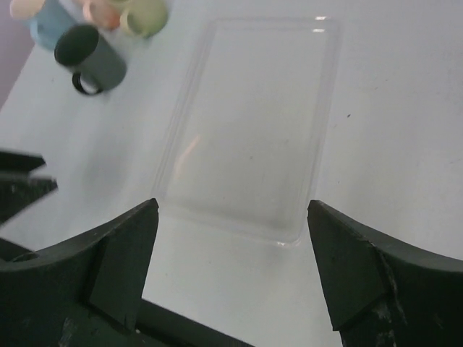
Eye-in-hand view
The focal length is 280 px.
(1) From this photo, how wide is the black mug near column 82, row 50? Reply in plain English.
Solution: The black mug near column 82, row 50 has a width of 7.8 cm.
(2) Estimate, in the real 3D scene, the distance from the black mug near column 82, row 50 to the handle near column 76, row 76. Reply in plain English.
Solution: The actual distance between the black mug near column 82, row 50 and the handle near column 76, row 76 is close to 7.2 cm.
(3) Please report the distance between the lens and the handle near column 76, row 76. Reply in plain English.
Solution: In this image, the depth of the handle near column 76, row 76 is roughly 47.3 cm.
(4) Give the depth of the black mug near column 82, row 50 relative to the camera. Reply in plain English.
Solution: Measured from the camera, the black mug near column 82, row 50 is 51.1 cm away.
